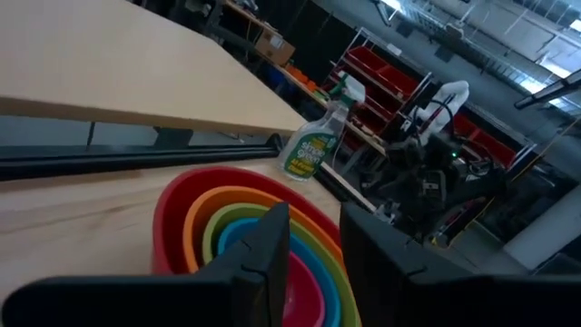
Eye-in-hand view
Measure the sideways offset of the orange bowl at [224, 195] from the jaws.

Left: 3.4 in.

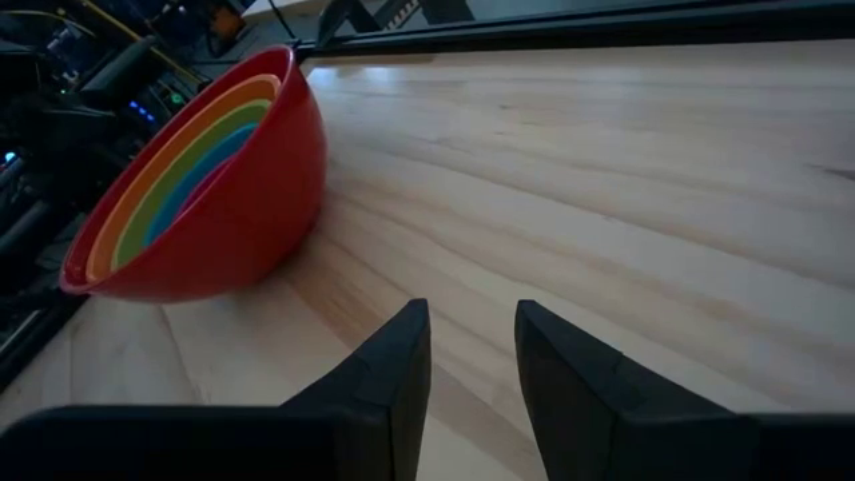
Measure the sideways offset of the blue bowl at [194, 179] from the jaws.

Left: 9.6 in.

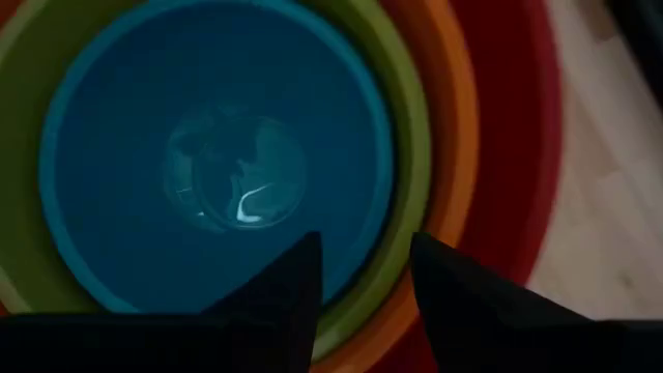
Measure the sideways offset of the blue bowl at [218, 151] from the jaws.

Left: 2.9 in.

